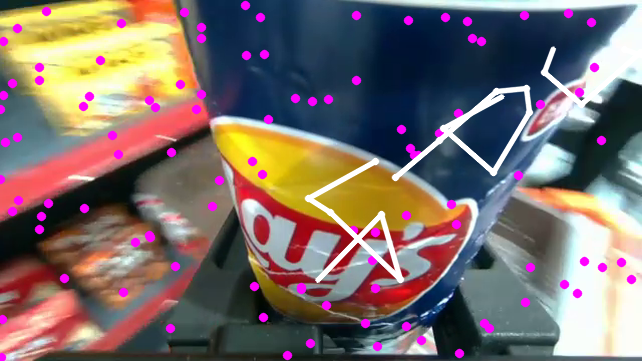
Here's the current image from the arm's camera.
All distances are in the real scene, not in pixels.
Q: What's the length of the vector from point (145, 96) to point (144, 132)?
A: about 0.053 m
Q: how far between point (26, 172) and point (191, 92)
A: about 0.234 m
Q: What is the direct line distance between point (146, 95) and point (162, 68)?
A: about 0.045 m
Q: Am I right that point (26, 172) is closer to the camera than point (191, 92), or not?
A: yes
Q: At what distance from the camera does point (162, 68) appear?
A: about 0.468 m
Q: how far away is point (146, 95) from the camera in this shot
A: about 0.468 m
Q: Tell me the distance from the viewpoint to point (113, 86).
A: about 0.430 m
